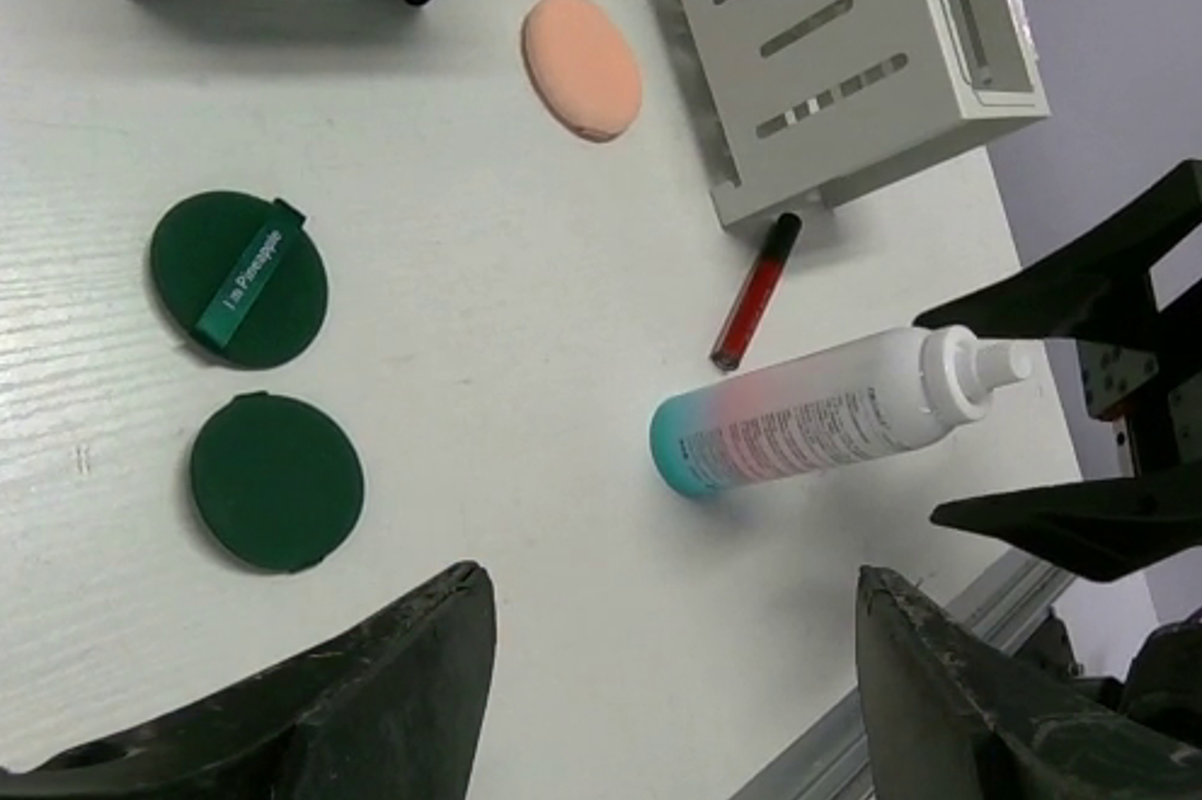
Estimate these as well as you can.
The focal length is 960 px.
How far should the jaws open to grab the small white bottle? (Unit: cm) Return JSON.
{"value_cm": 4.2}
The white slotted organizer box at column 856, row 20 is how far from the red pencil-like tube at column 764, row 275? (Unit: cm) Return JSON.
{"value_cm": 12.1}
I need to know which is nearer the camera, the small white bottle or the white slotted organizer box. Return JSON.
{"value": "small white bottle"}
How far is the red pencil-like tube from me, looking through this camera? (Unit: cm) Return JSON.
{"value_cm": 46.6}
